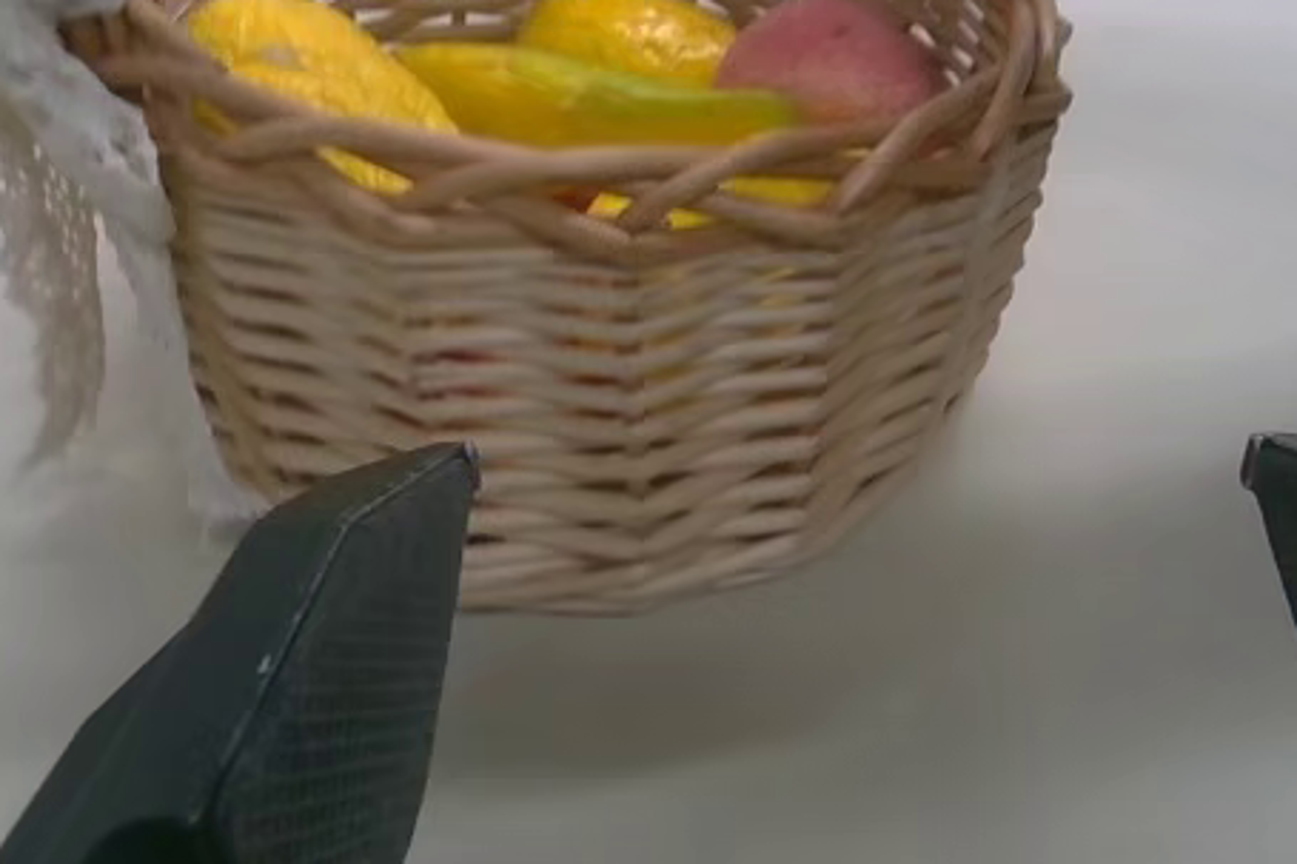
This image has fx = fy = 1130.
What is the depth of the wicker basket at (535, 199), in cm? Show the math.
Real span ~ 14.9 cm
Opposite edges: (177, 214), (1043, 178)
Span in pixels = sqrt((1043 - 177)**2 + (214 - 178)**2) = 867 px
Distance = focal length * real span / span in pixels = 1130 * 14.9 / 867 = 19.4 cm
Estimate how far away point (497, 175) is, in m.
0.154
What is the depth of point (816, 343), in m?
0.183
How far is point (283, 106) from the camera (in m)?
0.159
